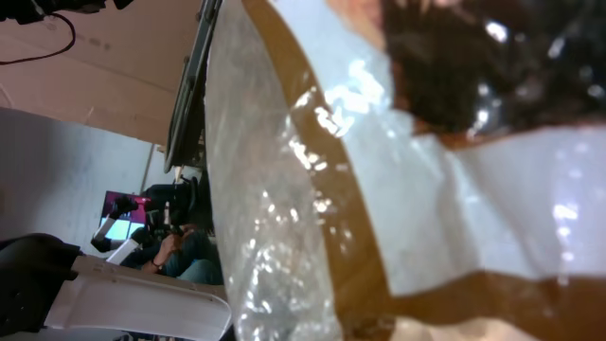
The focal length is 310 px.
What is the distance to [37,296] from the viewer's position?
0.280 meters

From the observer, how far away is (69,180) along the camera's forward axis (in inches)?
131.79

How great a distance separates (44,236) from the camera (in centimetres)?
32.6

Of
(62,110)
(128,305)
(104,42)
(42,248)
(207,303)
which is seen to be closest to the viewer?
(42,248)

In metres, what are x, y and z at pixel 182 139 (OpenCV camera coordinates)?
(-0.184, -0.046, 0.480)

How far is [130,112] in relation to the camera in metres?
0.726

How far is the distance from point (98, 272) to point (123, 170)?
12.999 feet

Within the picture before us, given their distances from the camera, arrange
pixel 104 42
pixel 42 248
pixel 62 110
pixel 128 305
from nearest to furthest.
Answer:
pixel 42 248 < pixel 128 305 < pixel 104 42 < pixel 62 110

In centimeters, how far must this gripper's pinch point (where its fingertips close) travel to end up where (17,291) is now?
31.9

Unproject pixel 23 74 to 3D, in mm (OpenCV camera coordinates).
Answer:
(-576, -197, 634)

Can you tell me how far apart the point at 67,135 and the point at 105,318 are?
12.742 ft

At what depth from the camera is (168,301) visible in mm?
354

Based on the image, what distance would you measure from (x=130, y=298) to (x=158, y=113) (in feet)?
1.706

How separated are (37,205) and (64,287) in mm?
3796

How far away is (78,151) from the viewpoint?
343.0 centimetres

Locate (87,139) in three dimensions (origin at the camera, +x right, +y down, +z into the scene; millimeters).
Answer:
(-2441, -336, 3497)

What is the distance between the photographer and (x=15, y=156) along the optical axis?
3.048m

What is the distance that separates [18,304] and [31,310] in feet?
0.039

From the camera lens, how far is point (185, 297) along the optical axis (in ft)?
1.193

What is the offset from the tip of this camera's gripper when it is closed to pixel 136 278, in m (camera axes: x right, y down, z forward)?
(-0.184, 0.088, 0.250)

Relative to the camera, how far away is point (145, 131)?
2.485 feet

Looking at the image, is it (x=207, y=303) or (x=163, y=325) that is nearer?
(x=163, y=325)

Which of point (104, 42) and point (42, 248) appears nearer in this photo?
point (42, 248)

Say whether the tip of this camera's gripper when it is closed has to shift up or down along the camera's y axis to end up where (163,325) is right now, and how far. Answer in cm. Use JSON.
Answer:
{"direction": "down", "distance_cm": 14.6}

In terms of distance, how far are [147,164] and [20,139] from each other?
125.2 cm

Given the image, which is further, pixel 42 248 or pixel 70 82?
pixel 70 82
